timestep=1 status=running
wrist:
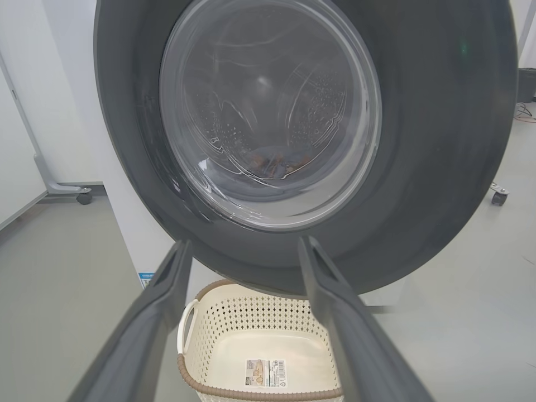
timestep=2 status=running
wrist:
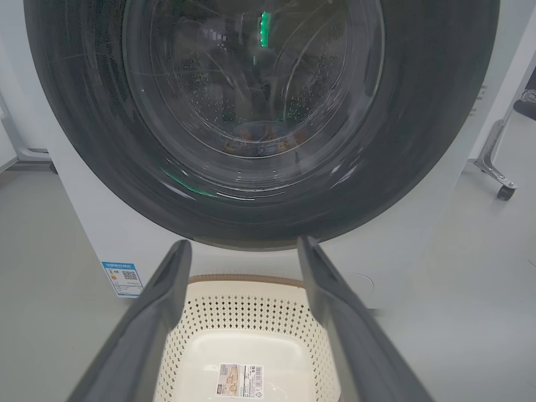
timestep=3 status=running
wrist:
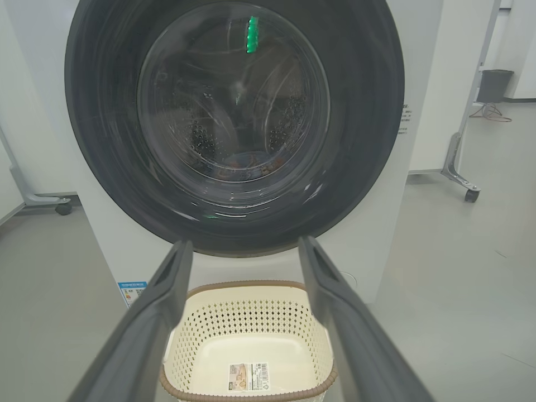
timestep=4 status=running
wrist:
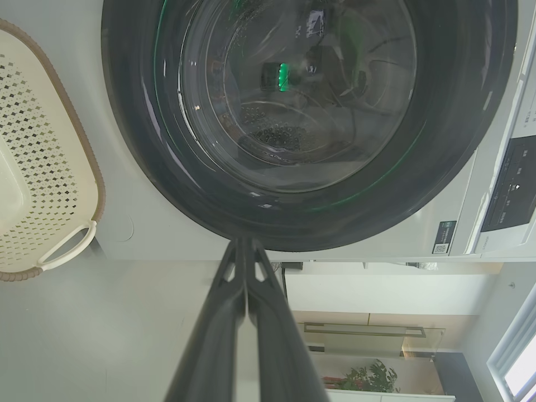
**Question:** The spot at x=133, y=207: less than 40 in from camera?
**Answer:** Yep.

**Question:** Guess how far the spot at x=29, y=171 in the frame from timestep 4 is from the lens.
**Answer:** 15.4 in.

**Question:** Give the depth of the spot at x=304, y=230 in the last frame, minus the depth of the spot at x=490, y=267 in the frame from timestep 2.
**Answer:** -12.0 in.

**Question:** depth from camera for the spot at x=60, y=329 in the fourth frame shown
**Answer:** 19.4 in.

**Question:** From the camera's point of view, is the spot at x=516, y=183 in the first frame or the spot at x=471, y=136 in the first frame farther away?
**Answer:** The spot at x=516, y=183 in the first frame.

